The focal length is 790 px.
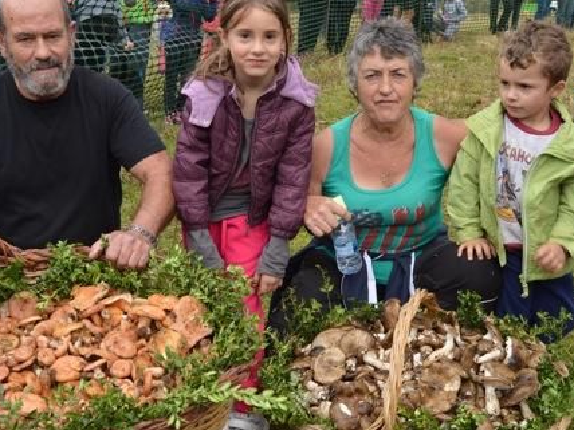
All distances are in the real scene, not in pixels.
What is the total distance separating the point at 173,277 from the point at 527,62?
1687 millimetres

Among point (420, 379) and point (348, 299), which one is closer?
point (420, 379)

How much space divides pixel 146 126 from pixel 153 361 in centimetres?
137

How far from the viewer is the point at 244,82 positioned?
3.32 meters

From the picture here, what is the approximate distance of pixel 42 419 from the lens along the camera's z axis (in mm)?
2025

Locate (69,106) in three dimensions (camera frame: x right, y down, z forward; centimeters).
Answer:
(-92, -46, 330)

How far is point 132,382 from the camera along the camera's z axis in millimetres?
2269

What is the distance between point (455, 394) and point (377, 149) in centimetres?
123

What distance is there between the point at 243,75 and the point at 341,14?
10.6 meters

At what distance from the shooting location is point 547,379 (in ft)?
9.20

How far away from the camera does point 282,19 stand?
3.23m

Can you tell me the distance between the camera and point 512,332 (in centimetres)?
299

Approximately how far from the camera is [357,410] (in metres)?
2.70

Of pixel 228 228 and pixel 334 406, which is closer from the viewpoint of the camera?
pixel 334 406

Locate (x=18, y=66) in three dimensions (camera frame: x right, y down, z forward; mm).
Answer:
(-1072, -593, 3117)

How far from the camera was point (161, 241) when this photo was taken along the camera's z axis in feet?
17.5

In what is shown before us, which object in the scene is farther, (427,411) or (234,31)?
(234,31)

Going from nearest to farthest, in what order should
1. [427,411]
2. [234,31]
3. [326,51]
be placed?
[427,411]
[234,31]
[326,51]

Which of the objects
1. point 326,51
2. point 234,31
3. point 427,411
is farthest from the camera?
point 326,51

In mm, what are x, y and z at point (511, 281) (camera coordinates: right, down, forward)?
(987, 294, 3545)

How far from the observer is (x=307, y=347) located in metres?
3.01

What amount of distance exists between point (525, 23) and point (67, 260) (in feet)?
6.92

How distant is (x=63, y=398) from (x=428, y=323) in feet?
4.66
